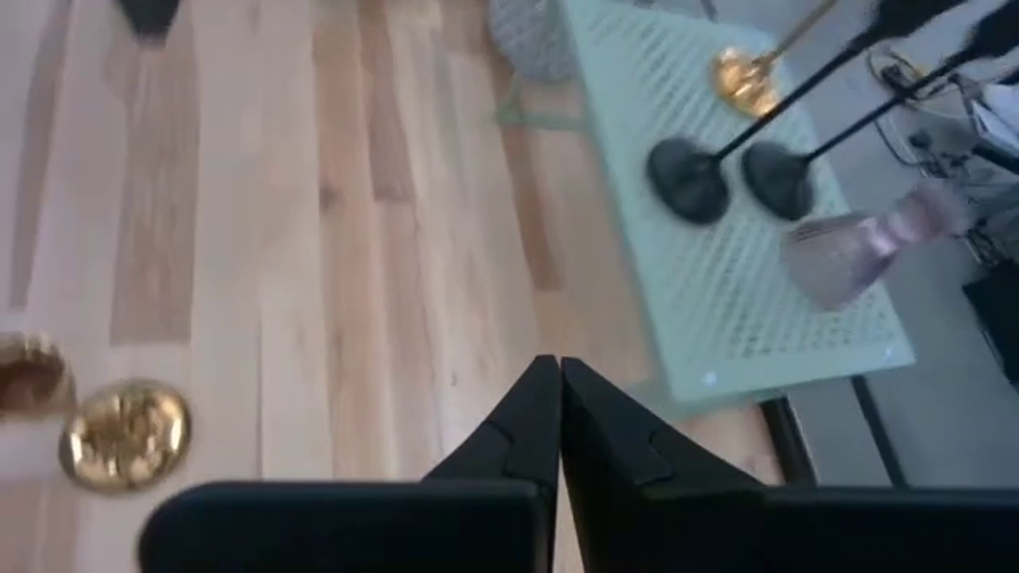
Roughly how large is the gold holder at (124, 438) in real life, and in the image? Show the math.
Actual size ≈ 6.5 cm
Edge pixels: (124, 382), (124, 491)
Apparent size = 491 − 382 = 109 px
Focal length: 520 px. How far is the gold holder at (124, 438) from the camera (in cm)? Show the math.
Distance from the camera = focal length × actual size ÷ apparent size = 520 × 6.5 ÷ 109 = 31.0 cm
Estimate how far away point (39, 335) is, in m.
0.32
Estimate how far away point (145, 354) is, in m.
0.33
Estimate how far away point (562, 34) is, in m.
0.39
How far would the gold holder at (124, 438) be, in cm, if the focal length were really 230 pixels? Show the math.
Distance from the camera = focal length × actual size ÷ apparent size = 230 × 6.5 ÷ 109 = 13.7 cm
